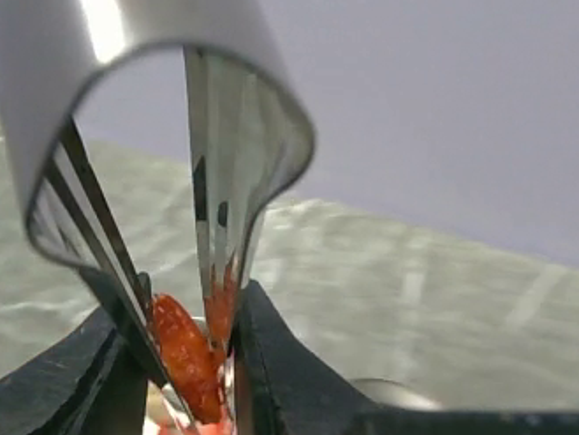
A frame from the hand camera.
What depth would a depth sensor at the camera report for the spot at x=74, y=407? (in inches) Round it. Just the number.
3
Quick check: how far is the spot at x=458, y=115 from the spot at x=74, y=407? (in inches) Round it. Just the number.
15
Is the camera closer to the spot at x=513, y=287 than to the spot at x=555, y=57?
nope
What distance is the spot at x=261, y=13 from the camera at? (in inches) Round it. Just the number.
16
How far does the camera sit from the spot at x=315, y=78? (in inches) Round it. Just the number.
18
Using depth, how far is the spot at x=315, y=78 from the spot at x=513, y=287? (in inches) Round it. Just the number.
8
